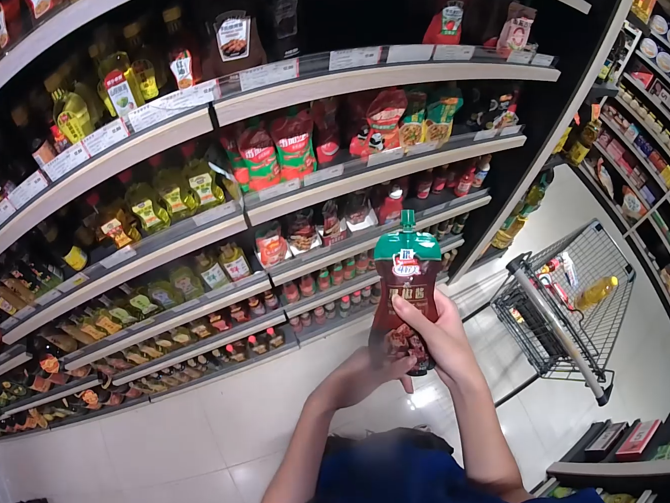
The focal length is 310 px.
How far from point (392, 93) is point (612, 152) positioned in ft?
10.37

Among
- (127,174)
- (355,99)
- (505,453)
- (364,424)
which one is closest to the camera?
(505,453)

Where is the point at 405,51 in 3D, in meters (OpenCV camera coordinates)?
(0.119, -0.367, 0.467)

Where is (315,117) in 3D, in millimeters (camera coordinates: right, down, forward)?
(-45, -278, 602)

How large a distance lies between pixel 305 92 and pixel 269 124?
14.9 cm

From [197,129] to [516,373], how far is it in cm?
190.7

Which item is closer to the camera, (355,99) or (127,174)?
(127,174)

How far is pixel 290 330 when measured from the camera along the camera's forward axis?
148.7cm

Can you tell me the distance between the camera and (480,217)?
49.74 inches

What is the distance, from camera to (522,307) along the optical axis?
1013 mm

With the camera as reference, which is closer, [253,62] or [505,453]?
[505,453]

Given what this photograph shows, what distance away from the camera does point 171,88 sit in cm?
45.0

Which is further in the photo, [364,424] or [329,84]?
[364,424]

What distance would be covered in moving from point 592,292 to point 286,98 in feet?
4.93

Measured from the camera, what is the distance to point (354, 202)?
971 millimetres

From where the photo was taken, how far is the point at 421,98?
2.110 ft

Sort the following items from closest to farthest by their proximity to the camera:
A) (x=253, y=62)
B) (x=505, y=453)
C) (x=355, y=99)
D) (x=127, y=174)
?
(x=505, y=453) → (x=253, y=62) → (x=127, y=174) → (x=355, y=99)

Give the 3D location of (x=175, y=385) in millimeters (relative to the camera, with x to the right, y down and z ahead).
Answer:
(-864, 693, 1373)

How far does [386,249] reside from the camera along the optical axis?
35.4cm

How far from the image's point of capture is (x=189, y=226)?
0.62 meters

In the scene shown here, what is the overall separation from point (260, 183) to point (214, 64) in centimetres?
28.3

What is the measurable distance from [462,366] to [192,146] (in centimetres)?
56.0

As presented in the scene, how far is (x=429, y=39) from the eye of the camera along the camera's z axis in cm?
49.3
